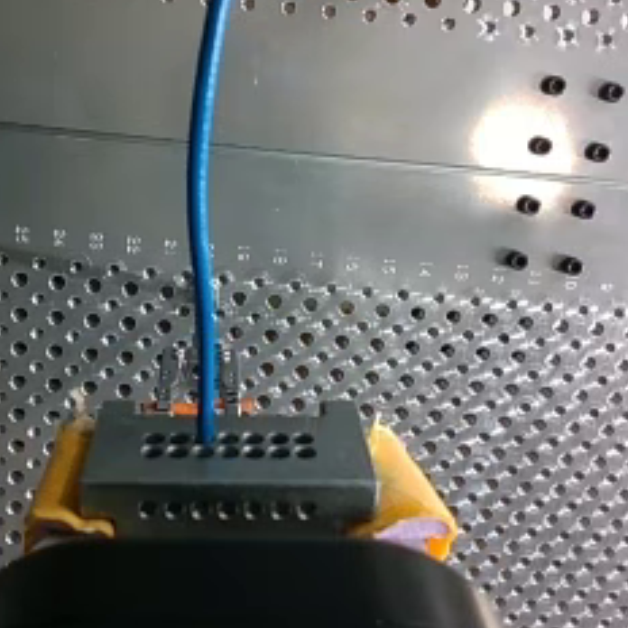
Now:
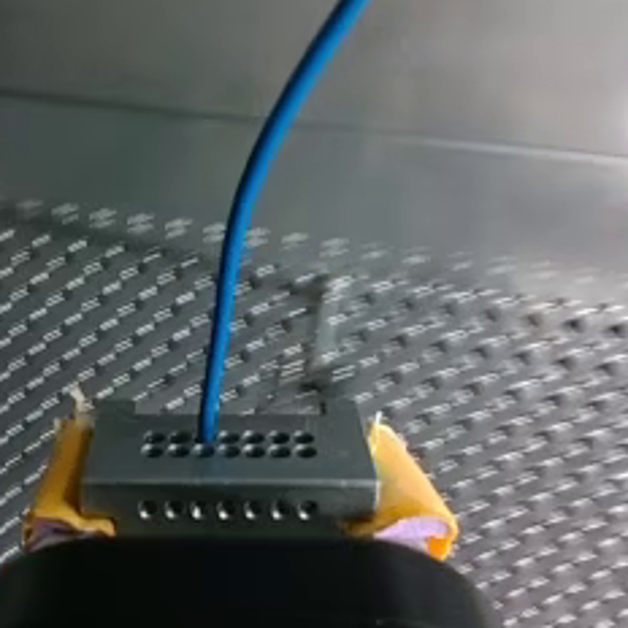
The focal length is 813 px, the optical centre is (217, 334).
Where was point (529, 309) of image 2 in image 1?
[378, 301]
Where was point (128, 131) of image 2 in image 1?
[6, 147]
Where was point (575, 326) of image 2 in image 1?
[418, 314]
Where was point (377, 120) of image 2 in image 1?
[238, 135]
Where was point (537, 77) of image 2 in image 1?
[374, 96]
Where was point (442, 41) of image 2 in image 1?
[291, 65]
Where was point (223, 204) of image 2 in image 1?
[99, 215]
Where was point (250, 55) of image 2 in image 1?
[119, 76]
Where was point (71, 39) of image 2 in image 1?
out of view
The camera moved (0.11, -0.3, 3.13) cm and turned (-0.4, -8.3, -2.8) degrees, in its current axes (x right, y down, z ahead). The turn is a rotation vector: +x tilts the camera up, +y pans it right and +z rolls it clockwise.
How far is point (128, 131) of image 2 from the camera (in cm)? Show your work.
In image 1: (6, 147)
Lens distortion: small
Without the rotation = (6, 147) rotated by (0.4, 8.3, 2.8) degrees = (137, 139)
Parallax in x = 137 - 128 = 9 px, too small to triangulate
Depth by eye ~ 40.1 cm
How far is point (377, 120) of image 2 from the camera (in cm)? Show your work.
In image 1: (238, 135)
Lens distortion: small
Without the rotation = (238, 135) rotated by (0.4, 8.3, 2.8) degrees = (367, 130)
Parallax in x = 367 - 377 = -10 px
Pixels from centre = 367 - 217 = 150 px
Depth = (focal length * move right - pixels from centre * move ahead) / parallax = (813 * 0.11 - 150 * 3.13) / (-10) = (89.43 - 469.5) / (-10) = -380.07 / (-10) = 38.0 cm
